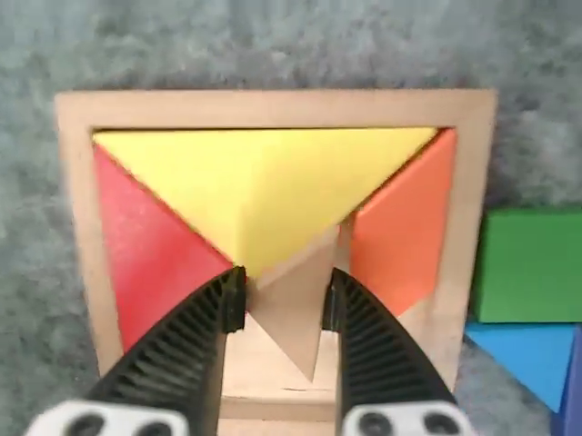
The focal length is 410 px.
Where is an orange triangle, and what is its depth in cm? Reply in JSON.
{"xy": [400, 235], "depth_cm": 12.3}
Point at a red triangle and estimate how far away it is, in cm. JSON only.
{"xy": [145, 246], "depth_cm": 13.0}
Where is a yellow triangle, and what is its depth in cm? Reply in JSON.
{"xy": [264, 182], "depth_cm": 12.1}
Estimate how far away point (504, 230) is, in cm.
12.1
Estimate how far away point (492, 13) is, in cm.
11.1
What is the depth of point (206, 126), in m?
0.117
